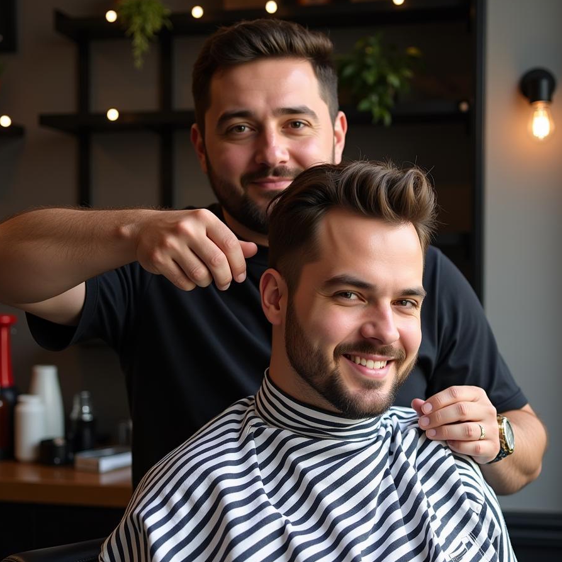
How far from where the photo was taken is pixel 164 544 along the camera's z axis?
1.25 metres

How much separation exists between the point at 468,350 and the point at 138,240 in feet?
2.85

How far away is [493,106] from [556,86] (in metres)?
0.24

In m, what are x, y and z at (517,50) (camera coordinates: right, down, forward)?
(0.88, -0.86, 2.92)

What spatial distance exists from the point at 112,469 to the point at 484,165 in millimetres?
1795

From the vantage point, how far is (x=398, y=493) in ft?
4.67

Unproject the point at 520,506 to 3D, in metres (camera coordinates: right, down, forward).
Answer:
(0.89, 0.84, 2.94)

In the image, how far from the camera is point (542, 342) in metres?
2.91

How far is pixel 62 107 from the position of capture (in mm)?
3608

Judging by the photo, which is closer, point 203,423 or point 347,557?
point 347,557

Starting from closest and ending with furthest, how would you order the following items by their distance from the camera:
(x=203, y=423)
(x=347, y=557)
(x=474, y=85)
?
(x=347, y=557)
(x=203, y=423)
(x=474, y=85)

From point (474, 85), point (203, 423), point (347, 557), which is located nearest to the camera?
point (347, 557)

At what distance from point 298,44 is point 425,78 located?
1.59 m

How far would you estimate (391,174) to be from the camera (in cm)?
142

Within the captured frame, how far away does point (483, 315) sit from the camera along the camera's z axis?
1.90m

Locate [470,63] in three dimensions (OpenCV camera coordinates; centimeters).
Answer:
(77, -88, 317)

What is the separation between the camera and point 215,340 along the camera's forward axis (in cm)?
174

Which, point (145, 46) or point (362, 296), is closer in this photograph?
point (362, 296)

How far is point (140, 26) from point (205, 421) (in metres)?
2.12

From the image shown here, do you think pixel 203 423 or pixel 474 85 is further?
pixel 474 85

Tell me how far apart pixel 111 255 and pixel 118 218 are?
7 centimetres

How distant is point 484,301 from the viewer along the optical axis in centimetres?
294

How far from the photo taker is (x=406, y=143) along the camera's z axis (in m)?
3.32
